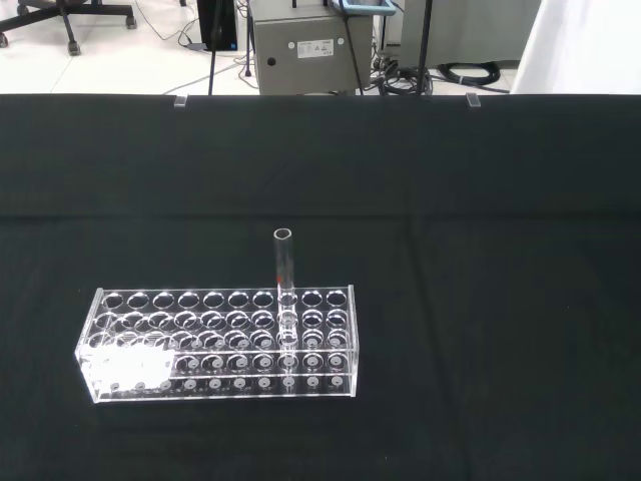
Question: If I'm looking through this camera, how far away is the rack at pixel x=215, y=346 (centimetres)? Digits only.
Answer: 60.5

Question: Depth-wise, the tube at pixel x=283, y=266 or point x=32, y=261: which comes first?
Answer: tube at pixel x=283, y=266

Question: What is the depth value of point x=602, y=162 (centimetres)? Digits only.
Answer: 92.5

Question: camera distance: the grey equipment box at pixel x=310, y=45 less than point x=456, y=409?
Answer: No

